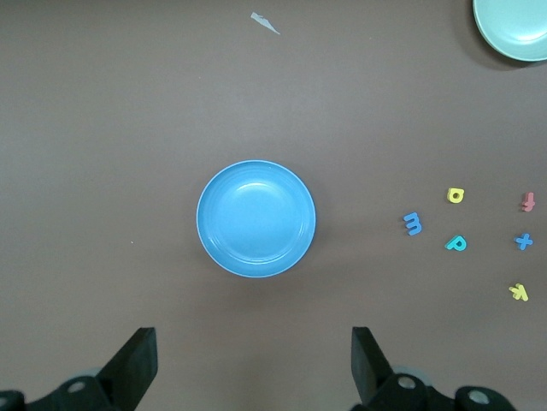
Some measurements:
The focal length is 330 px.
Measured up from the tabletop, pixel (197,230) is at 1.1 inches.
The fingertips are 16.2 inches off the tabletop.
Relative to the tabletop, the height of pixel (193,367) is 0.0 inches.
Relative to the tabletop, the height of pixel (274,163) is 1.1 inches.
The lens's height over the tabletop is 22.3 inches.
